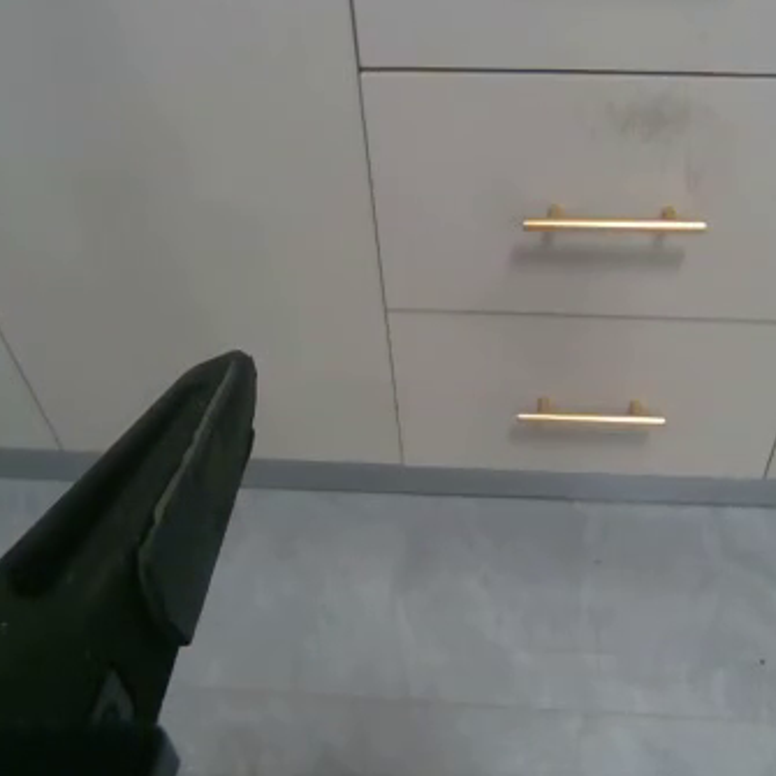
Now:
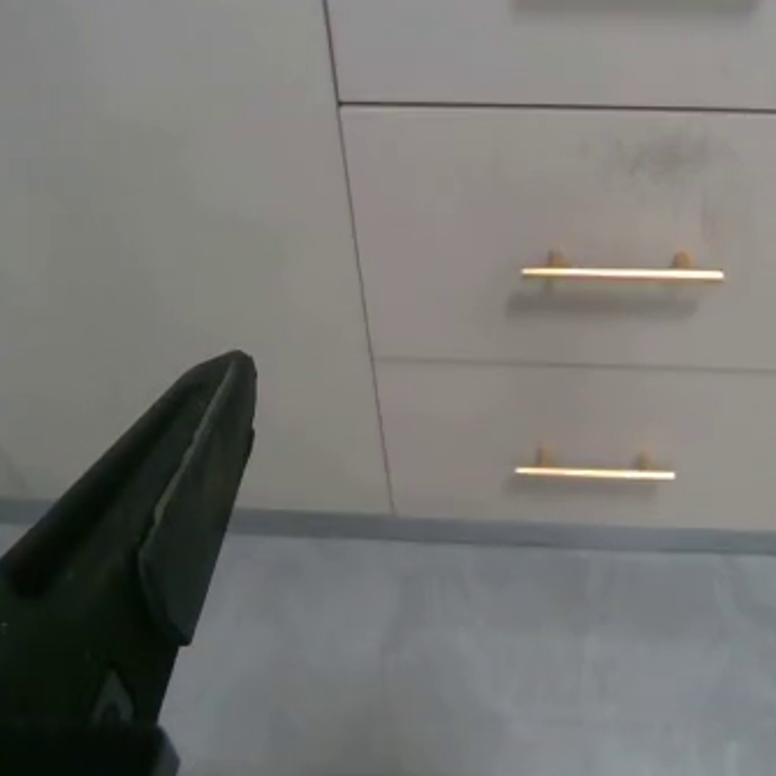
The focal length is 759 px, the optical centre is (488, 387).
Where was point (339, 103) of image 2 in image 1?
[360, 68]
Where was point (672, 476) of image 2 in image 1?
[663, 421]
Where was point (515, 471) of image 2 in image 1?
[517, 417]
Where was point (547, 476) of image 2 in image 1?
[547, 421]
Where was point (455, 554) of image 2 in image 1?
[460, 504]
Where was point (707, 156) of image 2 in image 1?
[690, 116]
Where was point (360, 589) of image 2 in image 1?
[371, 534]
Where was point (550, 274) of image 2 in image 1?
[549, 226]
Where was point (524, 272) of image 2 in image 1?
[526, 224]
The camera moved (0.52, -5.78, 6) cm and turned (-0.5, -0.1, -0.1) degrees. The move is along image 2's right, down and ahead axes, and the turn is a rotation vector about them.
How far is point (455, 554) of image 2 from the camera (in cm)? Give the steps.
Same point in image 1: (460, 504)
Lens distortion: small
Corrected for the turn = (460, 504) rotated by (0.5, 0.1, 0.1) degrees = (461, 497)
Shift in y = 497 - 554 = -57 px
Pixels from centre = 497 - 387 = 110 px
Depth = (focal length · move down - pixels from centre · move ahead) / shift = (759 · (-5.78) - 110 · 6) / (-57) = (-4387.02 - 660) / (-57) = -5047.02 / (-57) = 88.5 cm
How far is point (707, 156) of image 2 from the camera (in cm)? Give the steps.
Same point in image 1: (690, 116)
Lens distortion: small
Corrected for the turn = (690, 116) rotated by (0.5, 0.1, 0.1) degrees = (693, 109)
Shift in y = 109 - 156 = -47 px
Pixels from centre = 109 - 387 = -278 px
Depth = (focal length · move down - pixels from centre · move ahead) / shift = (759 · (-5.78) - (-278) · 6) / (-47) = (-4387.02 - (-1668)) / (-47) = -2719.02 / (-47) = 57.9 cm
